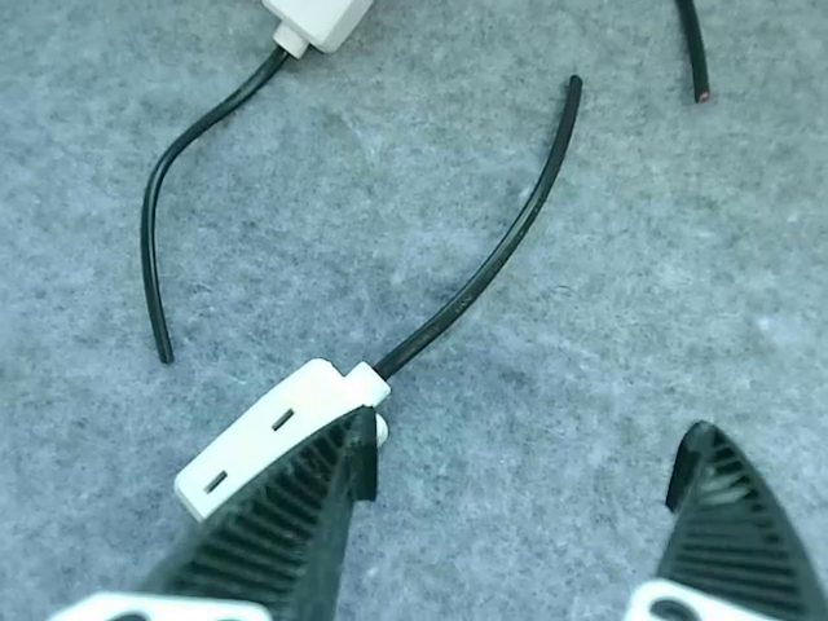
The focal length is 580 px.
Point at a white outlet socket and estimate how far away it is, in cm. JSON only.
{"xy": [274, 439], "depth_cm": 14.8}
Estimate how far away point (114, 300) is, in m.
0.186
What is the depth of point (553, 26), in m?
0.216
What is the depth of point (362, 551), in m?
0.157
